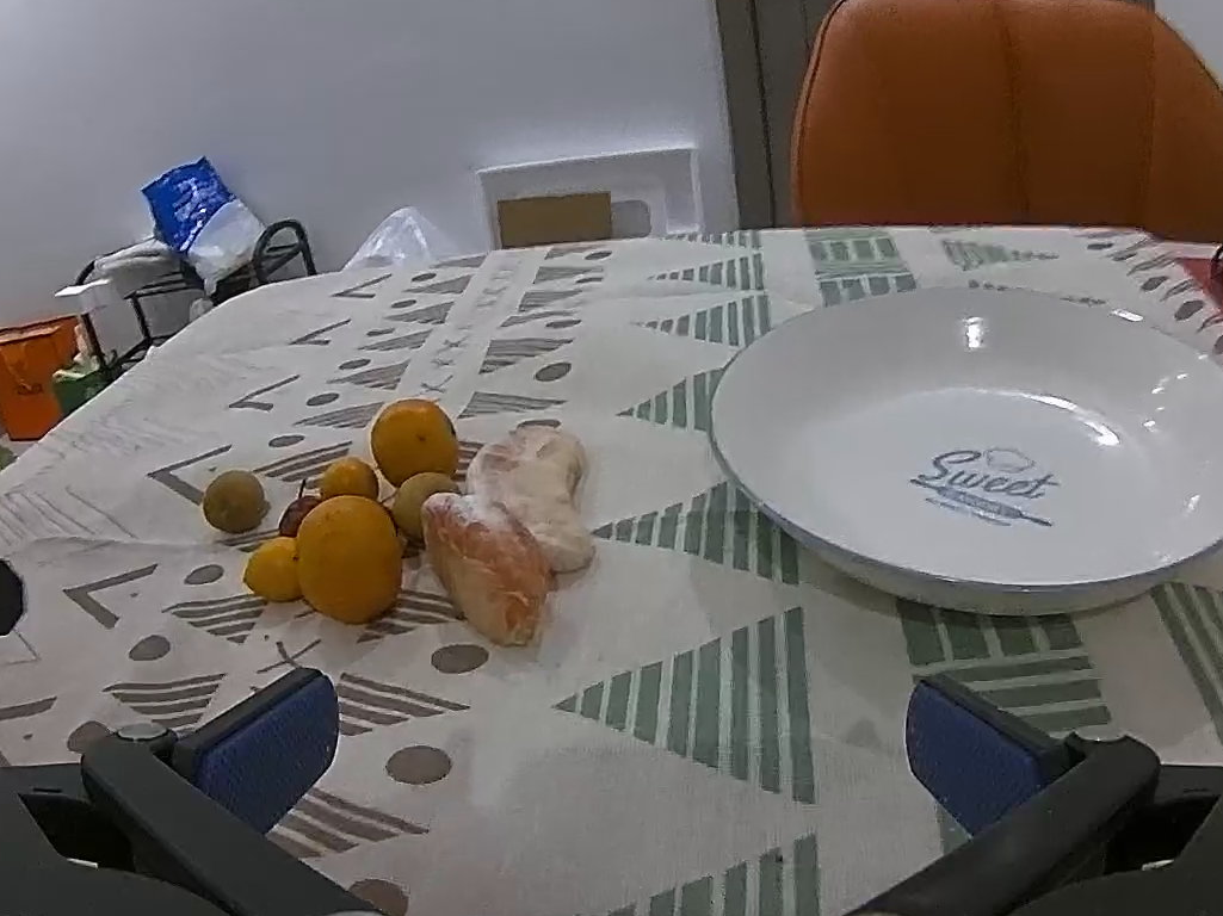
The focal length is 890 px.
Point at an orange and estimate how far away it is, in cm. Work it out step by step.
Position in the image: (350, 542)
Endpoints: (347, 495), (351, 622)
Span in pixels = √((351 - 347)² + (622 - 495)²) = 127 px
Actual span ≈ 4.4 cm
Distance = focal length · actual span / span in pixels = 890 · 4.4 / 127 = 30.8 cm
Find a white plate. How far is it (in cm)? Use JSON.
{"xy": [965, 450], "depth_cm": 33.1}
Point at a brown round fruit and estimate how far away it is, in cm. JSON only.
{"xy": [236, 499], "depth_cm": 35.7}
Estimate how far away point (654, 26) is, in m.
1.618
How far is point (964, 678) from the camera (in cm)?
23.9
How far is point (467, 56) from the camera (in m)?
1.712
